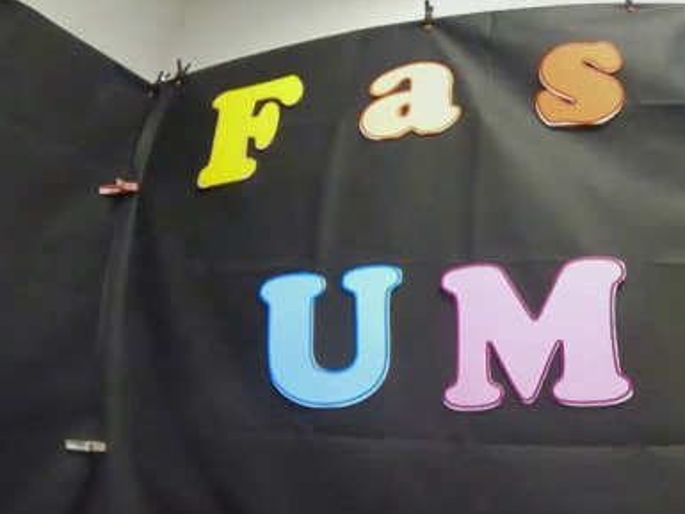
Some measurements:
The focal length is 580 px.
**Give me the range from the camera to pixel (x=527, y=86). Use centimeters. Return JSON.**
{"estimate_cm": 120}

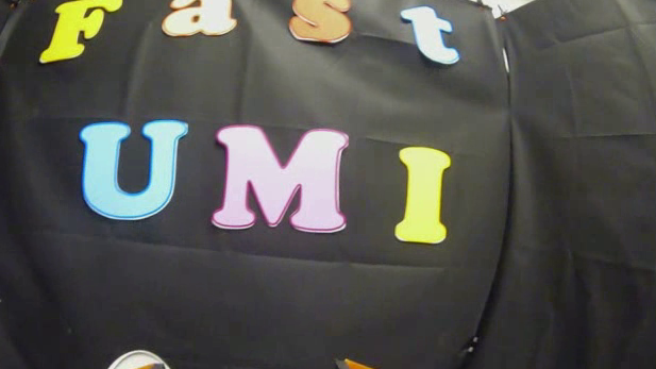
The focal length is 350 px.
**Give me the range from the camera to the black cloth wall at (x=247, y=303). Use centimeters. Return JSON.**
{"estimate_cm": 85}

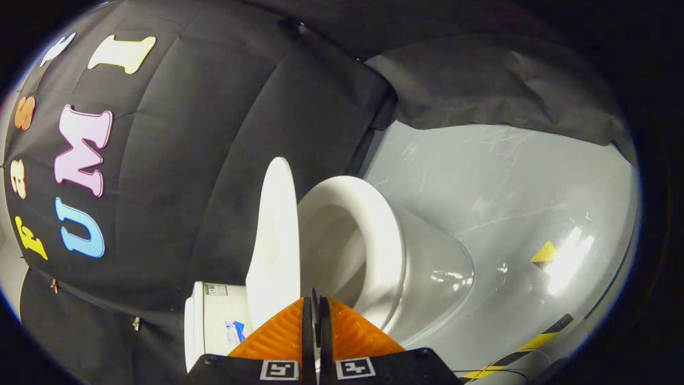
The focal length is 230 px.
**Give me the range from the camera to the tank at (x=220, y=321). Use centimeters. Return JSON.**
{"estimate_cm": 40}

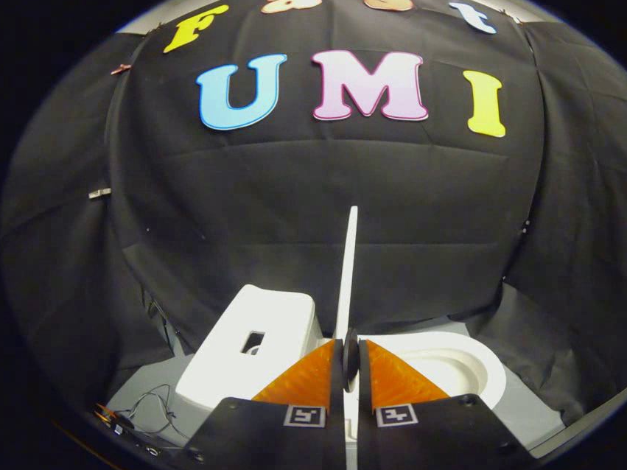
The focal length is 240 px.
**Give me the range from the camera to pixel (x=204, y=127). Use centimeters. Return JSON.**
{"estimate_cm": 68}

